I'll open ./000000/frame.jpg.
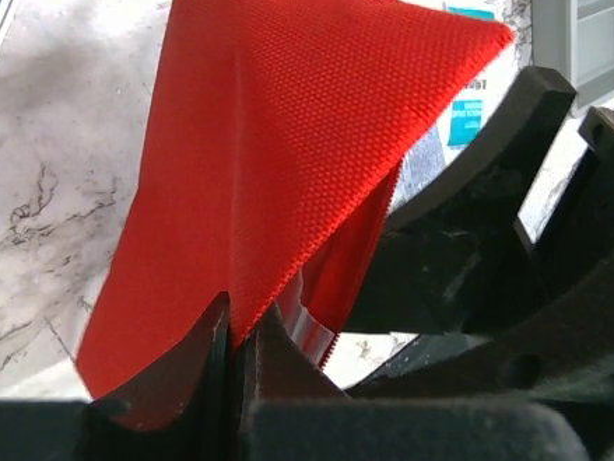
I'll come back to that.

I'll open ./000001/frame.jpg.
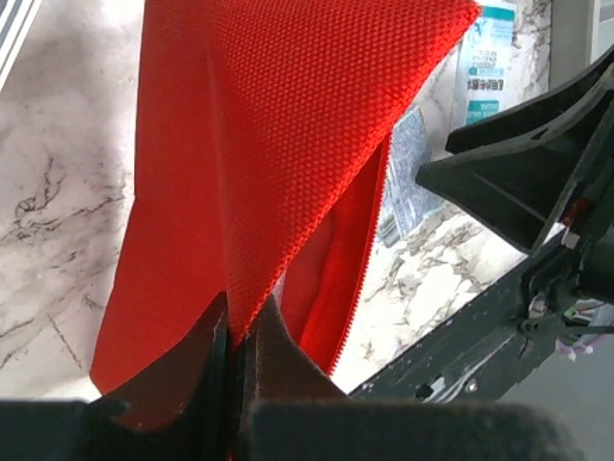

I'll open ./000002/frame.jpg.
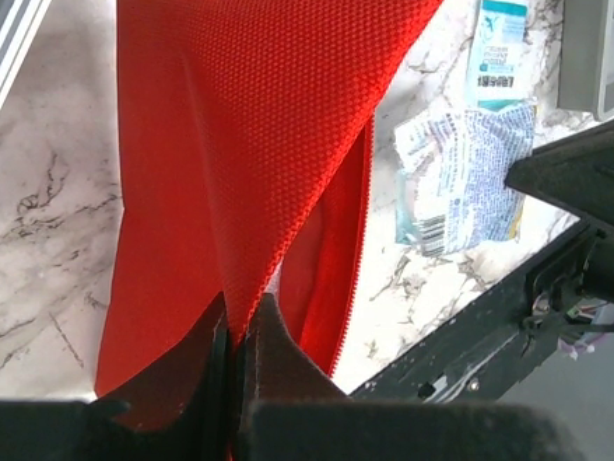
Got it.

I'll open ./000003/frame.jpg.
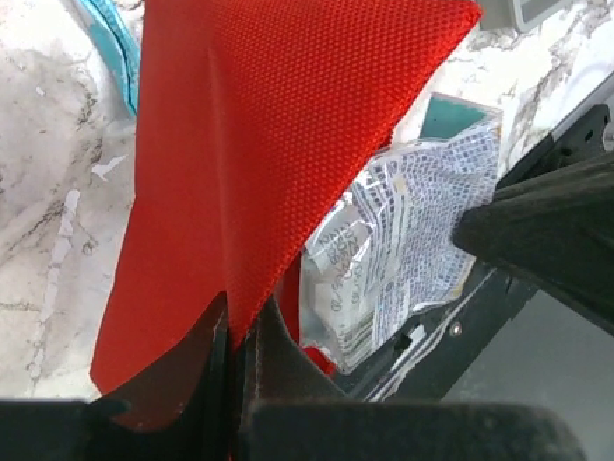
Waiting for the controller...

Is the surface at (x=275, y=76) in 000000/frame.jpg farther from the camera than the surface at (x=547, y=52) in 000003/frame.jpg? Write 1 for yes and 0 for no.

0

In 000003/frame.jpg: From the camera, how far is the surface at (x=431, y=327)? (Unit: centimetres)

about 43.9 centimeters

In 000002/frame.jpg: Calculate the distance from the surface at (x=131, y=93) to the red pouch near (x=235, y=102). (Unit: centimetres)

about 7.5 centimeters

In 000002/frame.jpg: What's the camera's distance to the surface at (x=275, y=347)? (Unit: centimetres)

about 10.1 centimeters

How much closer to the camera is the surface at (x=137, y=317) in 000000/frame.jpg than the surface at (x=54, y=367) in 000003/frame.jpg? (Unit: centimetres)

7.1 centimeters

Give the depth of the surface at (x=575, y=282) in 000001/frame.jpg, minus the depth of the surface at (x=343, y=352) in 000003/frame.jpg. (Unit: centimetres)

37.2 centimeters

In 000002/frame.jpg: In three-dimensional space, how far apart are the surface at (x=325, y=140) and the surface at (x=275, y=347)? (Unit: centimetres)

about 4.0 centimeters

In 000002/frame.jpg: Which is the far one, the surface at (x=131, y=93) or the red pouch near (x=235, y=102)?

the surface at (x=131, y=93)

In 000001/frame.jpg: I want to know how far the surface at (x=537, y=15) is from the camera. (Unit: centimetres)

about 40.9 centimeters

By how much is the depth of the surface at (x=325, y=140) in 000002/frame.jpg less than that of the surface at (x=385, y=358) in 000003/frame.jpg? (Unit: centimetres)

30.5 centimeters

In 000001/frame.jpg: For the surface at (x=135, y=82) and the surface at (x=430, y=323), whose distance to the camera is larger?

the surface at (x=430, y=323)

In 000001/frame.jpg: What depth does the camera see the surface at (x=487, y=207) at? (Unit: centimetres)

about 31.6 centimeters

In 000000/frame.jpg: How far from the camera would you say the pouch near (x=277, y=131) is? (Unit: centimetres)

about 11.2 centimeters

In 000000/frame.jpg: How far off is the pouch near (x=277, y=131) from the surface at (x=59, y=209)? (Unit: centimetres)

about 15.8 centimeters

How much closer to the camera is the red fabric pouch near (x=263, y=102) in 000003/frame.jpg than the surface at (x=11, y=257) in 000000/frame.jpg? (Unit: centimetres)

11.1 centimeters

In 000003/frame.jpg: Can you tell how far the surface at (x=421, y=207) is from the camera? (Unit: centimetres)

about 15.8 centimeters

